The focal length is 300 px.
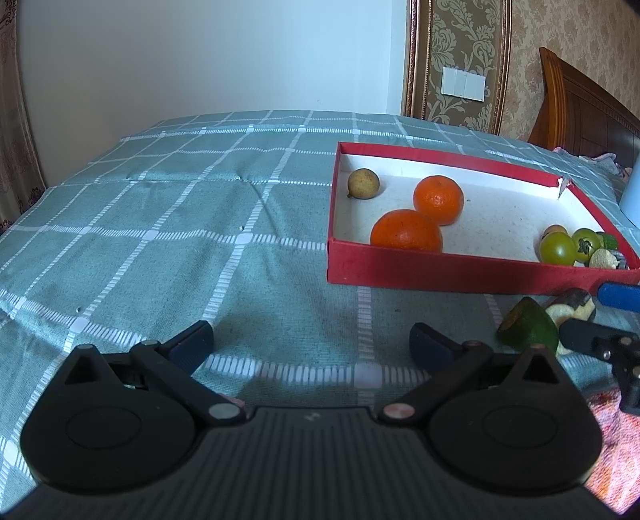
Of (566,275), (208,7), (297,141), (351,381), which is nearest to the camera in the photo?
(351,381)

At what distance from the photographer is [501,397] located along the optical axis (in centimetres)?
5.6

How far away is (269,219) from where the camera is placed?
9.74 inches

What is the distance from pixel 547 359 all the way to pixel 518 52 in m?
1.211

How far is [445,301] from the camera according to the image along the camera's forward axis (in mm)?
175

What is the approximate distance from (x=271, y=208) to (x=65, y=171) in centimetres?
97.9

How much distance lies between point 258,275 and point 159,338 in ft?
0.249

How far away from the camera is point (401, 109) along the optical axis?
769 millimetres

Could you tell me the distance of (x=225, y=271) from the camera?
0.196 meters

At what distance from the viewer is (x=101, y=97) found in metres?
0.647

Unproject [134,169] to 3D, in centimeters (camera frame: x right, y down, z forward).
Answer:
(-24.8, -11.6, 35.2)

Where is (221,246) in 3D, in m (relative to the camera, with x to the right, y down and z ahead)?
(-0.068, -0.004, 0.218)

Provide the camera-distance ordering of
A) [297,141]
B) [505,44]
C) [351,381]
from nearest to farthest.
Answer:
1. [351,381]
2. [297,141]
3. [505,44]

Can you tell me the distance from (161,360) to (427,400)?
0.078 metres

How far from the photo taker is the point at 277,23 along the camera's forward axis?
64.3cm

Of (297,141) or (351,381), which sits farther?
(297,141)

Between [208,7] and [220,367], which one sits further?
[208,7]

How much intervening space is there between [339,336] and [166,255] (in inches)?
5.62

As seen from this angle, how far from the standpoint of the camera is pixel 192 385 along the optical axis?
0.229 feet

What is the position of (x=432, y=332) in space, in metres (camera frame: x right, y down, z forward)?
(0.053, 0.035, 0.120)

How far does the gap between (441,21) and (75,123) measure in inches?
45.74

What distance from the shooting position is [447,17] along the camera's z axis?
1.962 ft

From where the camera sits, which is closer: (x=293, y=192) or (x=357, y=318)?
(x=357, y=318)
